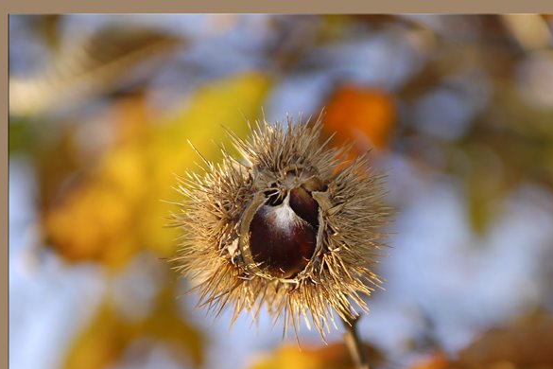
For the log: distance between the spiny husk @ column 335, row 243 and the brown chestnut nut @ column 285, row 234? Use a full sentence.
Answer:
The distance from the spiny husk @ column 335, row 243 to the brown chestnut nut @ column 285, row 234 is 0.015 metres.
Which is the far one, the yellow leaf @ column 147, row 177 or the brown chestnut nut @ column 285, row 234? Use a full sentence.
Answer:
For the yellow leaf @ column 147, row 177 versus the brown chestnut nut @ column 285, row 234, the deeper object is the yellow leaf.
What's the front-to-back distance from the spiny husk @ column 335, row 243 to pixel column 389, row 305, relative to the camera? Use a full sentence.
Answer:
From the viewpoint, pixel column 389, row 305 is farther than the spiny husk @ column 335, row 243 by approximately 0.111 metres.
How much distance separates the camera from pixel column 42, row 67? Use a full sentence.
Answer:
The estimated depth of pixel column 42, row 67 from the camera is 0.412 metres.
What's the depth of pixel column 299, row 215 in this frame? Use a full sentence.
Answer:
From the viewpoint of this photo, pixel column 299, row 215 is 0.275 metres away.
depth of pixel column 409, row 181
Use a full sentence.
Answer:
Pixel column 409, row 181 has a depth from the camera of 0.420 metres.
